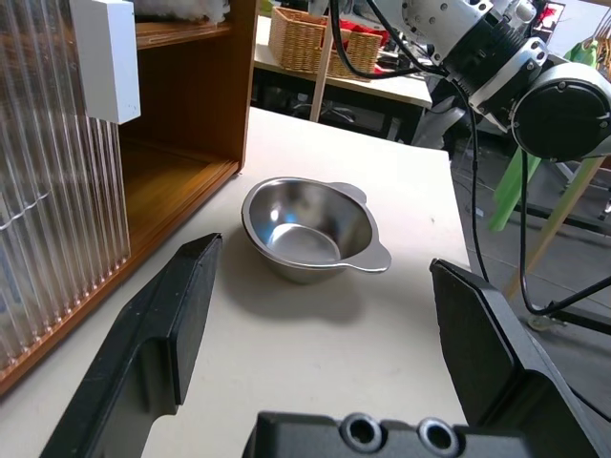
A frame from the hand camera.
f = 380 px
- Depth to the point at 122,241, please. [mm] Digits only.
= 256
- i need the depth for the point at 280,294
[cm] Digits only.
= 29.7
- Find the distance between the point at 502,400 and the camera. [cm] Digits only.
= 7.3
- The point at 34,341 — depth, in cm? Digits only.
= 20.0
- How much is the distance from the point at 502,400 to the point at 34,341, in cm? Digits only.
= 22.5
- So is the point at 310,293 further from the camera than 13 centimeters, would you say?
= Yes
